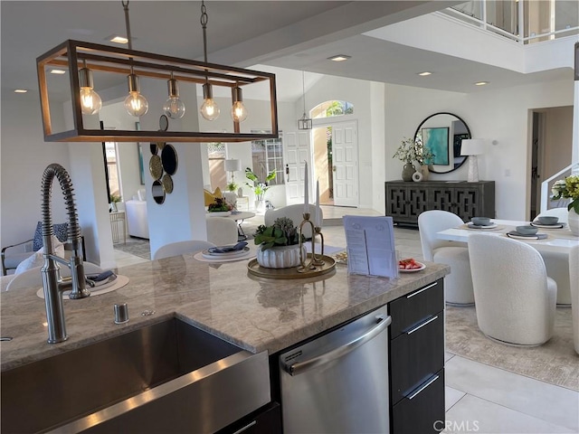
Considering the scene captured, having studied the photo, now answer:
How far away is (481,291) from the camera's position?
3.29m

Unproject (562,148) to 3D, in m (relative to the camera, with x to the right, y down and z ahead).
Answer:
(5.50, -1.38, 8.73)

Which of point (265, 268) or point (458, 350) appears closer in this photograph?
point (265, 268)

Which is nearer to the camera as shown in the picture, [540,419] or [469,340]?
[540,419]

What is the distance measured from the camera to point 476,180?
770 centimetres

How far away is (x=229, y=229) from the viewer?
5.97 meters

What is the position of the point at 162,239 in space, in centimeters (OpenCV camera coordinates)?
(-147, 26, 500)

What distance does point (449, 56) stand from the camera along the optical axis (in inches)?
185

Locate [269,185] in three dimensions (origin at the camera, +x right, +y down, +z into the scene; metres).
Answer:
(-0.56, -0.86, 11.95)

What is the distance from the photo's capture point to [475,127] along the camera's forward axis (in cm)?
795

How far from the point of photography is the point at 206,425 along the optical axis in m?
1.26

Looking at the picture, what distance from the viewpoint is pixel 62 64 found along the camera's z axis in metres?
1.75

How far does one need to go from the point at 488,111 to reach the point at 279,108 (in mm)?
5775

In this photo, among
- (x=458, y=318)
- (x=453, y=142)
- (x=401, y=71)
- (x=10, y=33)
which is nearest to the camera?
(x=10, y=33)

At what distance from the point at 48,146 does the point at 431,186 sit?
6325 millimetres

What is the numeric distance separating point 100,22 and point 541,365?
3.82 m

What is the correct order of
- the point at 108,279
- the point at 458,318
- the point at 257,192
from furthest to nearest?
the point at 257,192, the point at 458,318, the point at 108,279

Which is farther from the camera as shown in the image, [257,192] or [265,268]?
[257,192]

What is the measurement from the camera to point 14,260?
17.5 feet

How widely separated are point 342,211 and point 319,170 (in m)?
2.88

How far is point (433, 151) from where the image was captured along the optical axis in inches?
330

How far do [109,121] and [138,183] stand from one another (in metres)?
1.50

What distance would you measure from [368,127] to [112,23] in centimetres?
817
